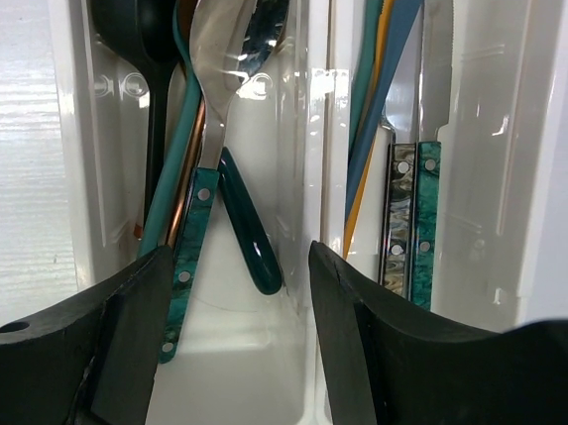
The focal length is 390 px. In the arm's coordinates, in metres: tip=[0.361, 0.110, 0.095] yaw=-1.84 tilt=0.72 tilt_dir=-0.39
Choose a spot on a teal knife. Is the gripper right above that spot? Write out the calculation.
Teal knife: at (436, 54)
Spot straight below the gripper: (233, 221)
Error right in the picture ≈ 0.109 m
Error up in the picture ≈ 0.085 m
Picture right, in the arm's axes = (cos(yaw), sin(yaw)) = (cos(-1.84), sin(-1.84)) = (-0.266, -0.964)
Picture up, in the arm's axes = (-sin(yaw), cos(yaw)) = (0.964, -0.266)
Move = error right * picture right + error up * picture up = 0.109 * (-0.266, -0.964) + 0.085 * (0.964, -0.266) = (0.053, -0.128) m
Goal = tip + move = (0.361, 0.110) + (0.053, -0.128) = (0.414, -0.018) m
Length of the move = sqrt(0.053^2 + (-0.128)^2) = 0.139 m
Lined up (within 0.02 m)? 0.139 >= 0.02, so no
